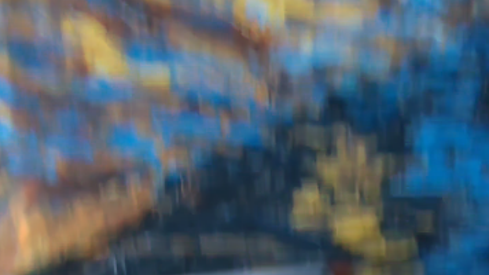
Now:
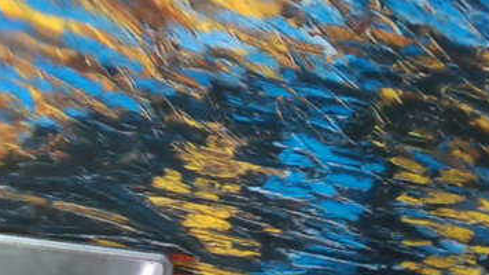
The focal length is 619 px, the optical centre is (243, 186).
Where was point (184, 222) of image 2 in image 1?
[333, 229]
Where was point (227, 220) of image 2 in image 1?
[375, 217]
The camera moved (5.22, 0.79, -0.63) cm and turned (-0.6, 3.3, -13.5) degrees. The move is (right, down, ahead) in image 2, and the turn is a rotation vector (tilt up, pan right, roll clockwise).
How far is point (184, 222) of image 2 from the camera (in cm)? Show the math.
In image 1: (333, 229)
Lens distortion: small
With the camera's turn undone = (333, 229) rotated by (0.6, -3.3, 13.5) degrees = (285, 238)
Disparity in x = 285 - 184 = 101 px
Pixels from centre = 285 - 243 = 42 px
Depth = (focal length * move right - pixels from centre * move ahead) / disparity = (619 * 5.22 - 42 * (-0.63)) / 101 = (3231.18 - (-26.46)) / 101 = 3257.64 / 101 = 32.3 cm
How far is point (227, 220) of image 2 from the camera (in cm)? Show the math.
In image 1: (375, 217)
Lens distortion: small
With the camera's turn undone = (375, 217) rotated by (0.6, -3.3, 13.5) degrees = (328, 236)
Disparity in x = 328 - 227 = 101 px
Pixels from centre = 328 - 243 = 85 px
Depth = (focal length * move right - pixels from centre * move ahead) / disparity = (619 * 5.22 - 85 * (-0.63)) / 101 = (3231.18 - (-53.55)) / 101 = 3284.73 / 101 = 32.5 cm
